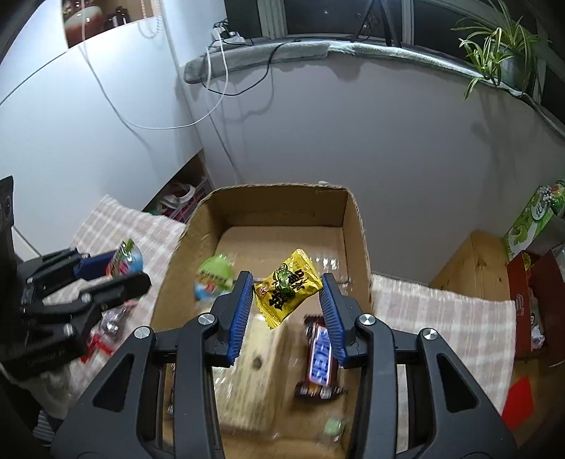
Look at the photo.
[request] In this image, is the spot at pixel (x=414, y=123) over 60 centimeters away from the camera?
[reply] No.
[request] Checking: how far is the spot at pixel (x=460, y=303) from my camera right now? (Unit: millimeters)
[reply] Approx. 172 millimeters.
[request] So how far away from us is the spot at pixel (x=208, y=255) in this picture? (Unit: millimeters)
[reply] Approx. 239 millimeters.
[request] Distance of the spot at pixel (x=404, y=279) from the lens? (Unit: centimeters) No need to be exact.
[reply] Approx. 82 centimeters.
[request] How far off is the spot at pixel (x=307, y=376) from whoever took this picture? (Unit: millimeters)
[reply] Approx. 141 millimeters.
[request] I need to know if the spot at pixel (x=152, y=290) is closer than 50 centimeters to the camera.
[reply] Yes.
